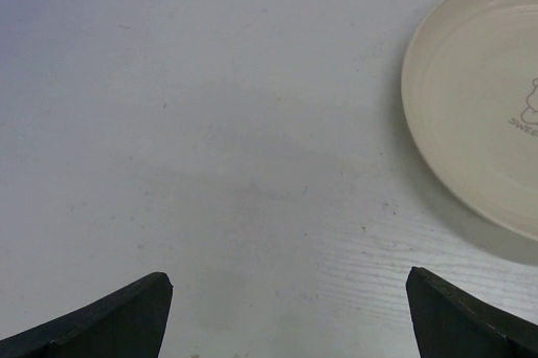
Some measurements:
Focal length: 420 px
To keep a napkin apart from the round cream plate located at (x=520, y=66), which side of the photo, left or right, should it be placed on?
Left
After spinning the image a full circle, would the round cream plate located at (x=520, y=66) lie left or right of centre?
Right
